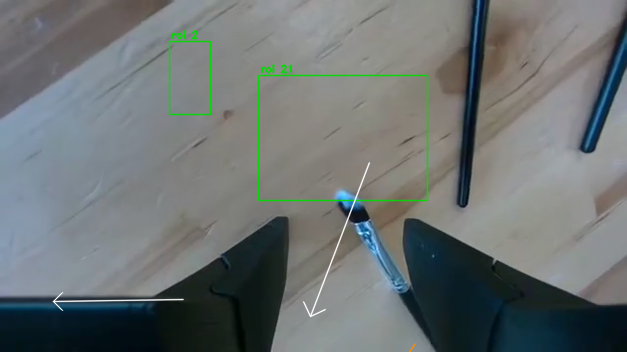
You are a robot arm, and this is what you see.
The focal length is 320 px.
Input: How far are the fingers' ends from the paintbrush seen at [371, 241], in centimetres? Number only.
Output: 1.8
